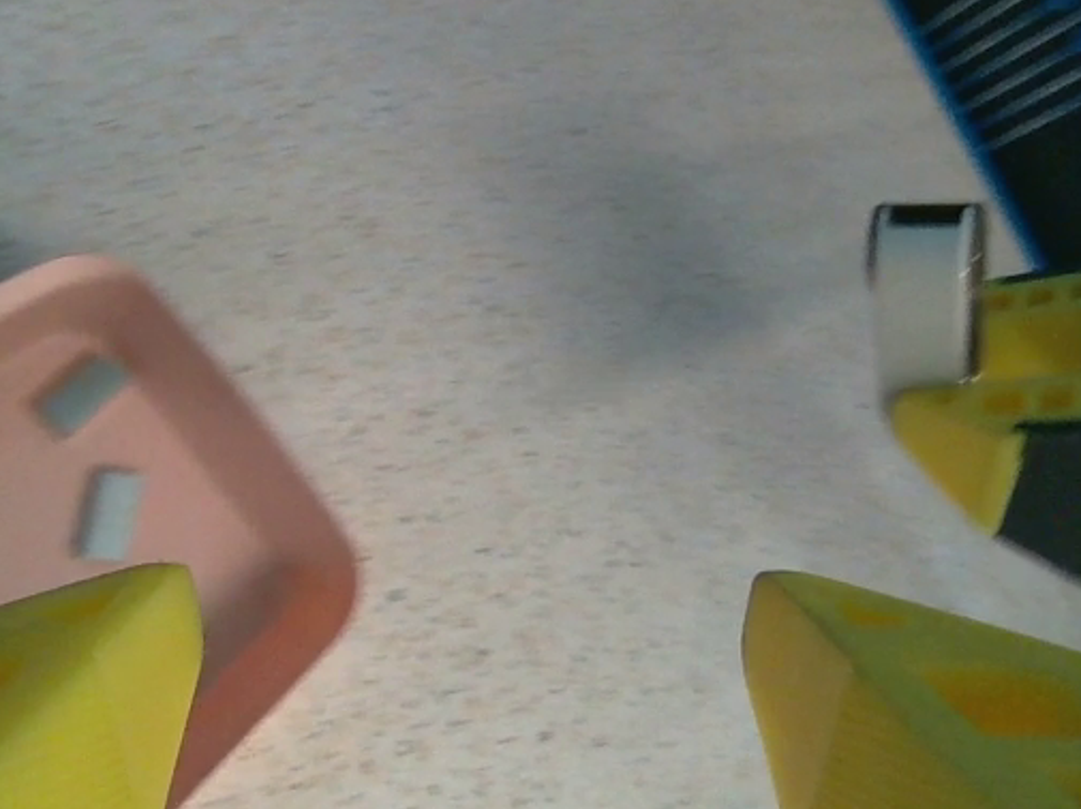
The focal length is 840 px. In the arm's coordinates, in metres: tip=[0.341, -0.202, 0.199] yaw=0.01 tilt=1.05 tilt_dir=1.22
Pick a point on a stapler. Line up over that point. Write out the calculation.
Stapler: at (925, 292)
Going straight down, the gripper lands at: (134, 680)
Gap right in the picture: about 0.153 m
Gap up in the picture: about 0.093 m
Picture right, in the arm's axes = (cos(yaw), sin(yaw)) = (cos(0.01), sin(0.01)) = (1.000, 0.010)
Picture up, in the arm's axes = (-sin(yaw), cos(yaw)) = (-0.010, 1.000)
Move = gap right * picture right + gap up * picture up = 0.153 * (1.000, 0.010) + 0.093 * (-0.010, 1.000) = (0.152, 0.095) m
New position = tip + move = (0.341, -0.202) + (0.152, 0.095) = (0.493, -0.107) m
Distance to move = sqrt(0.152^2 + 0.095^2) = 0.179 m
Lined up before the move (within 0.02 m)? 0.179 >= 0.02, so no
